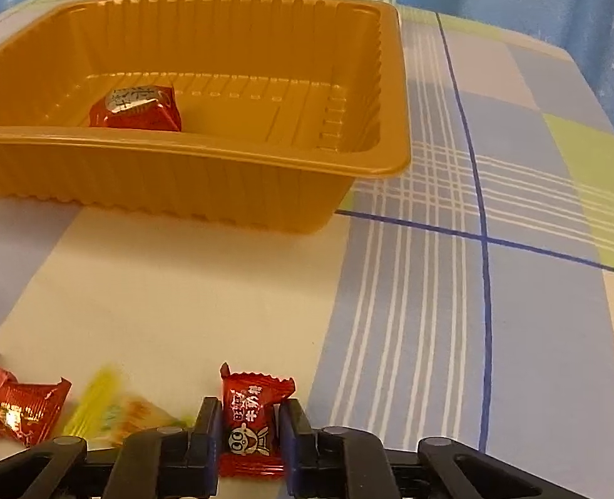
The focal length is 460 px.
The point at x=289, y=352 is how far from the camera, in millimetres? 190 mm
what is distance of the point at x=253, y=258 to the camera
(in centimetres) 22.4 cm
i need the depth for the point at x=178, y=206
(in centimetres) 22.7 cm
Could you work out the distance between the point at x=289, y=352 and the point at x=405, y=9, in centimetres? 48.5 cm
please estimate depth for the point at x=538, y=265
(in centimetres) 23.1 cm
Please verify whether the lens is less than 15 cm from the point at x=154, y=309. no
